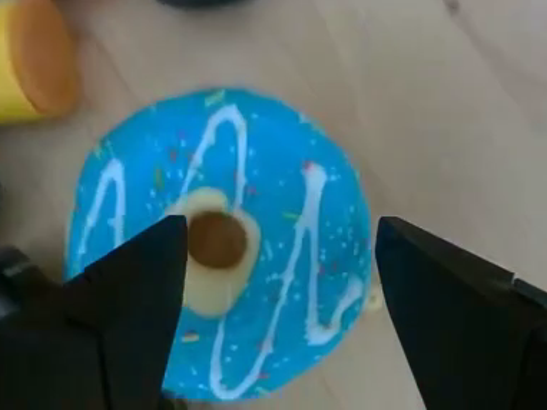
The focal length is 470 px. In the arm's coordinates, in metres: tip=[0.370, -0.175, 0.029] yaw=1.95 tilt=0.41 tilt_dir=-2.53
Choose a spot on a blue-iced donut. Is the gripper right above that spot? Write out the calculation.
Blue-iced donut: pixel (221, 245)
Spot straight below the gripper: (280, 234)
Error right in the picture ~ -0.015 m
Error up in the picture ~ -0.004 m
Picture right, in the arm's axes = (cos(yaw), sin(yaw)) = (cos(1.95), sin(1.95)) = (-0.370, 0.929)
Picture up, in the arm's axes = (-sin(yaw), cos(yaw)) = (-0.929, -0.370)
Move = error right * picture right + error up * picture up = -0.015 * (-0.370, 0.929) + (-0.004) * (-0.929, -0.370) = (0.009, -0.012) m
Goal = tip + move = (0.370, -0.175) + (0.009, -0.012) = (0.379, -0.187) m
Length of the move = sqrt(0.009**2 + (-0.012)**2) = 0.015 m
Lined up (within 0.02 m)? 0.015 < 0.02, so yes
